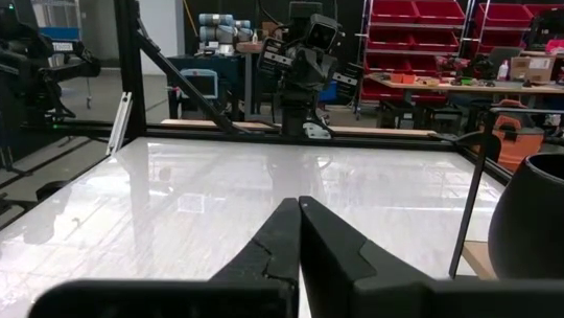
- i need the depth for the spot at pixel (244, 9)
In meters, please.
= 4.51
- i need the depth for the spot at pixel (459, 298)
In meters, please.
= 0.04
- i need the depth for the spot at pixel (473, 39)
In meters, please.
= 3.88
- i need the depth for the spot at pixel (381, 86)
In meters, please.
= 3.48
- i need the depth for the spot at pixel (370, 77)
In meters, please.
= 3.34
